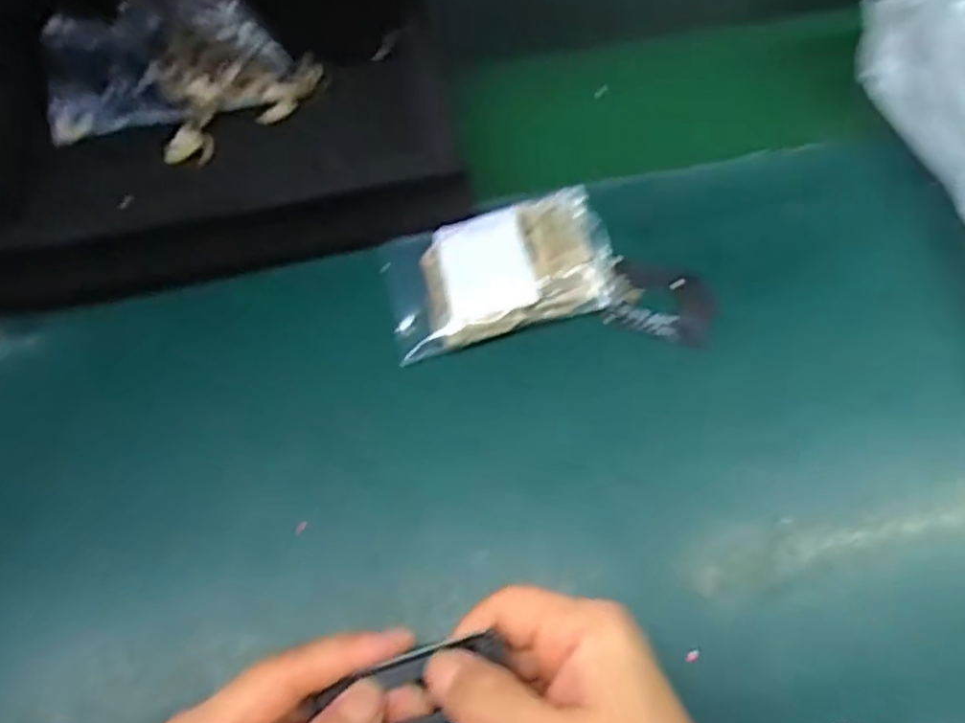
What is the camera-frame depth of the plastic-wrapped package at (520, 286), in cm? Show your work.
Opposite edges: (390, 304), (611, 241)
True size across the line of sight ≈ 13.5 cm
Size in the image = √((611 − 390)² + (304 − 241)²) = 230 px
Focal length ≈ 670 px
Depth = focal length × true size ÷ size in the image = 670 × 13.5 ÷ 230 = 39.3 cm
